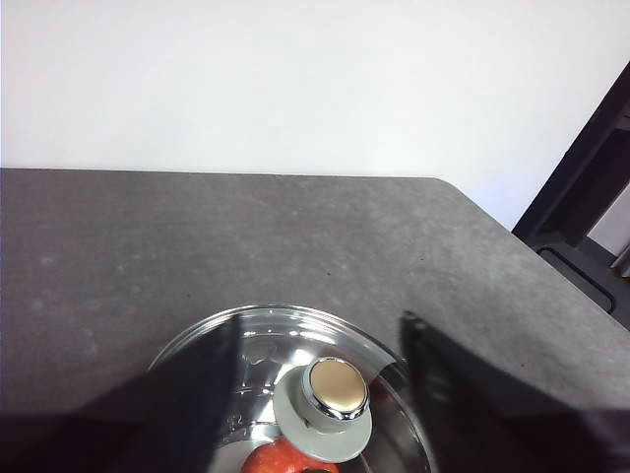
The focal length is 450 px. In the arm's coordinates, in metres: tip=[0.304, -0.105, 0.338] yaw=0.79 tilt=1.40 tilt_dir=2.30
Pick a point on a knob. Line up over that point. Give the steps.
Knob: pixel (335, 390)
Where the gripper would land: below the image
Offset right in the image ≈ 0.049 m
Offset up in the image ≈ 0.090 m
Image right, in the arm's axes = (cos(yaw), sin(yaw)) = (cos(0.79), sin(0.79)) = (0.704, 0.710)
Image up, in the arm's axes = (-sin(yaw), cos(yaw)) = (-0.710, 0.704)
Move = offset right × image right + offset up × image up = 0.049 × (0.704, 0.710) + 0.090 × (-0.710, 0.704) = (-0.029, 0.098) m
Target = tip + move = (0.304, -0.105) + (-0.029, 0.098) = (0.275, -0.007) m
Distance to move = √((-0.029)² + 0.098²) = 0.102 m
Lined up already (within 0.02 m)? 0.102 ≥ 0.02, so no
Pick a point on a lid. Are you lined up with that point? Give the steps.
Lid: pixel (296, 384)
Where the gripper would land: below the image
Offset right in the image ≈ 0.028 m
Offset up in the image ≈ 0.101 m
Image right, in the arm's axes = (cos(yaw), sin(yaw)) = (cos(0.79), sin(0.79)) = (0.704, 0.710)
Image up, in the arm's axes = (-sin(yaw), cos(yaw)) = (-0.710, 0.704)
Move = offset right × image right + offset up × image up = 0.028 × (0.704, 0.710) + 0.101 × (-0.710, 0.704) = (-0.052, 0.091) m
Target = tip + move = (0.304, -0.105) + (-0.052, 0.091) = (0.252, -0.014) m
Distance to move = √((-0.052)² + 0.091²) = 0.105 m
Lined up (within 0.02 m)? 0.105 ≥ 0.02, so no
